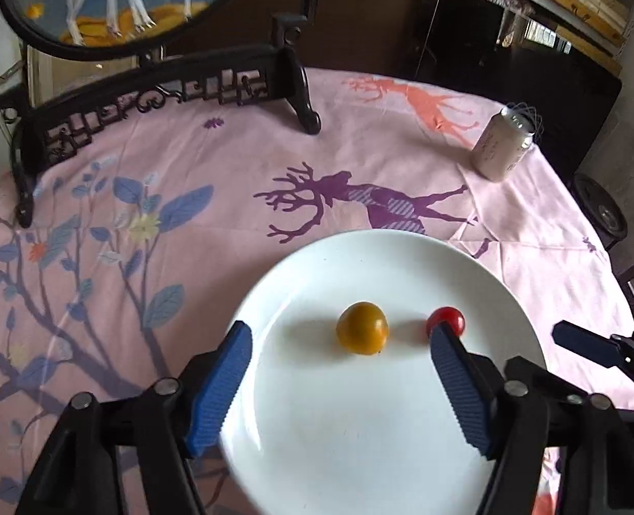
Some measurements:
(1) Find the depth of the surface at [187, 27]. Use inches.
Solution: 9.9 inches.
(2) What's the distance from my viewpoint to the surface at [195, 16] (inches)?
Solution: 9.6 inches.
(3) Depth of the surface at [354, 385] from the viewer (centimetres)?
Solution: 21.2 centimetres.
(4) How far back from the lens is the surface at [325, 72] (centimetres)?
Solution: 47.0 centimetres.
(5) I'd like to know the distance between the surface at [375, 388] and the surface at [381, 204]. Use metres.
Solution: 0.182 metres.
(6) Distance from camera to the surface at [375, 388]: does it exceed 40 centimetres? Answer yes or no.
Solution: No.
